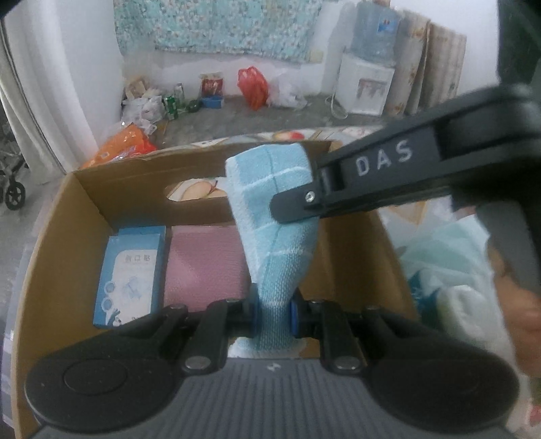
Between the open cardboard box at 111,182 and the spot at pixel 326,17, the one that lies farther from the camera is the spot at pixel 326,17.
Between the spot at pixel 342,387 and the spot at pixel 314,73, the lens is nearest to the spot at pixel 342,387.
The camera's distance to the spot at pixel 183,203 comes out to 26.6 cm.
